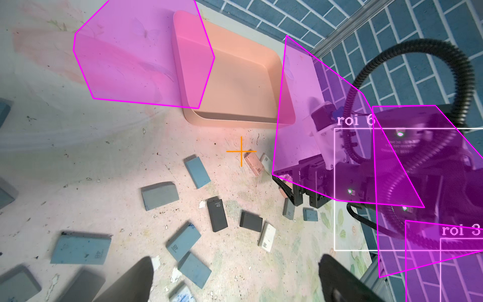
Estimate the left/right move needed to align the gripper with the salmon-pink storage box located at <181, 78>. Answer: left 8.8cm
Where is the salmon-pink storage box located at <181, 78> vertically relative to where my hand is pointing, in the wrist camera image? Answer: up 7.7cm
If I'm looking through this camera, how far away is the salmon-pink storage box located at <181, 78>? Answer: 27.3cm
